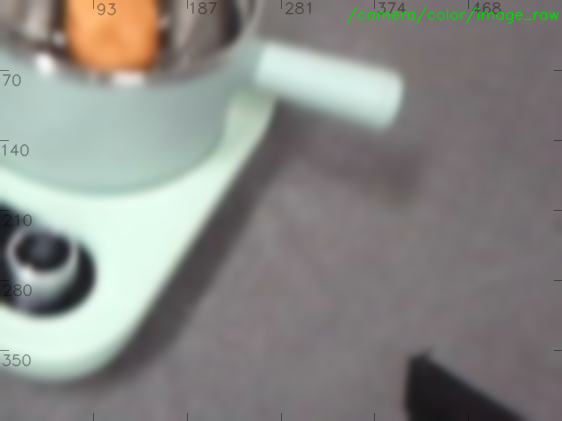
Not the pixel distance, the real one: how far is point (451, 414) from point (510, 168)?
around 51.3 cm

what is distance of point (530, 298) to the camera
around 52.7 cm

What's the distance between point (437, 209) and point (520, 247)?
around 5.7 cm

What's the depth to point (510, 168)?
around 59.8 cm

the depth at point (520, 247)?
around 55.2 cm

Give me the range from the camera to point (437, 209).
around 55.6 cm

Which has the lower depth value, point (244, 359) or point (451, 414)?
point (451, 414)

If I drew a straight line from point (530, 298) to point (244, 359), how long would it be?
around 18.9 cm

